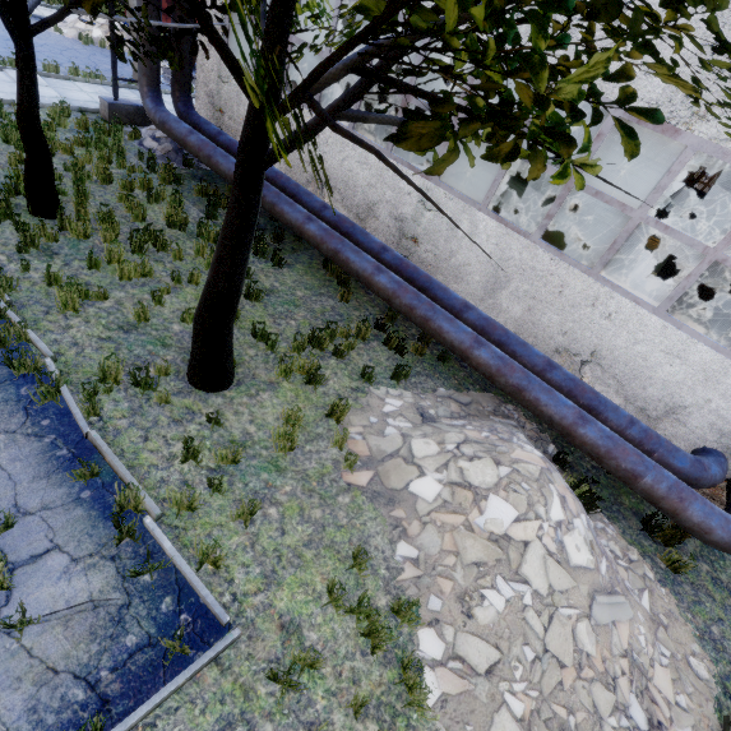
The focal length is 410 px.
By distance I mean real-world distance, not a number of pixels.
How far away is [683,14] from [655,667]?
6.99 metres

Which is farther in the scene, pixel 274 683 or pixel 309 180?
pixel 309 180

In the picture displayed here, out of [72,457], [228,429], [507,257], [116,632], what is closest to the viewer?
[116,632]

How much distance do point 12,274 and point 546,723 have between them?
9.98m

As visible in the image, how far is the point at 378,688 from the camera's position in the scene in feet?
13.8

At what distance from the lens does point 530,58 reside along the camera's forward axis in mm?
2636

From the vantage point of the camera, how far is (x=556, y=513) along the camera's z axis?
5713mm

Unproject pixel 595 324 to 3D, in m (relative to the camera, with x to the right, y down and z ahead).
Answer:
(4.56, -0.80, 8.33)

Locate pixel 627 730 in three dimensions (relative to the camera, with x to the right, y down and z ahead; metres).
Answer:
(3.05, 4.26, 4.74)

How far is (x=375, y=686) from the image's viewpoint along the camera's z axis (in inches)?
166

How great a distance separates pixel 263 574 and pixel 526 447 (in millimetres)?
4401

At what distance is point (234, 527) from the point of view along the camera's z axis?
493cm

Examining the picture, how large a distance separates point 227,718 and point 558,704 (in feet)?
12.0

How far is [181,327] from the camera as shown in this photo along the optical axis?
7.22 m

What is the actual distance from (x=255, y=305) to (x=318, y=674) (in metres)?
6.45

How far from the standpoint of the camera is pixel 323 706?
3934 millimetres

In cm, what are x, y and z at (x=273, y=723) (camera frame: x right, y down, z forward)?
(-87, 338, 370)

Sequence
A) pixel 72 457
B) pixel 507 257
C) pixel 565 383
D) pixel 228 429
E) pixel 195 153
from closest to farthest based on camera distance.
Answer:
pixel 72 457 < pixel 228 429 < pixel 565 383 < pixel 507 257 < pixel 195 153

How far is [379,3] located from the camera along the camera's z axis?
3181mm

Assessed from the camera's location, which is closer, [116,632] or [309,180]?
[116,632]

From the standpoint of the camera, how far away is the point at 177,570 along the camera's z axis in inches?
172

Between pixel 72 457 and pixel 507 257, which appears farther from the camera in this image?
pixel 507 257

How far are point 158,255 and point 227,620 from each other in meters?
7.32
